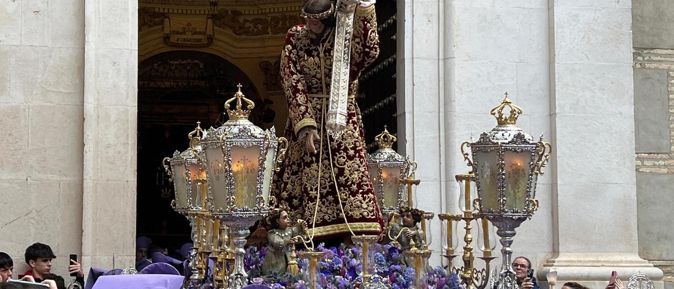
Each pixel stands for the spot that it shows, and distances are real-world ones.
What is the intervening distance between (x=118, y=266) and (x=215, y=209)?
2.11m

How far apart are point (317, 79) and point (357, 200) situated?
88 cm

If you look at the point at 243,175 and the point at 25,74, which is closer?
the point at 243,175

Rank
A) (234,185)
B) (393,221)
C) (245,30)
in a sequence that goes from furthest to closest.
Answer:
(245,30) > (393,221) > (234,185)

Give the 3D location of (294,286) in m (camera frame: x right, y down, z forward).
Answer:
(-0.26, 0.86, 7.68)

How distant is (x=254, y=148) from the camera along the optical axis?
736 cm

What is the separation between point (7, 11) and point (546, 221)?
14.5 feet

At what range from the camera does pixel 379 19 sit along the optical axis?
11.0 m

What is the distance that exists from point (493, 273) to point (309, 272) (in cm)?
140

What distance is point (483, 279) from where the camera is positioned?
8.05m

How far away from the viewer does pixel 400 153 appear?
10.1 meters

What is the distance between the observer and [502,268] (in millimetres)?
7762

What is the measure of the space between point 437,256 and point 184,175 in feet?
7.06

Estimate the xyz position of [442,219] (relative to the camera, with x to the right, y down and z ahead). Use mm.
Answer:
(695, 493, 8352)

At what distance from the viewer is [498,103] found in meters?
9.97

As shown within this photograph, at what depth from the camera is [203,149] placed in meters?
7.55

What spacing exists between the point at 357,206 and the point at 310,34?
1.21m

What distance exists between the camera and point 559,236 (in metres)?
9.90

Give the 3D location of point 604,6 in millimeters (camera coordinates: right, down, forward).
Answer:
(2140, -1102, 10190)

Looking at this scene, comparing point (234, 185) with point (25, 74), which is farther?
point (25, 74)

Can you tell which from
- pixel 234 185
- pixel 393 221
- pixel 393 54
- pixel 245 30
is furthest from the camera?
pixel 245 30

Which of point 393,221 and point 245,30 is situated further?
point 245,30

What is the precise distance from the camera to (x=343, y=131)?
27.7 ft
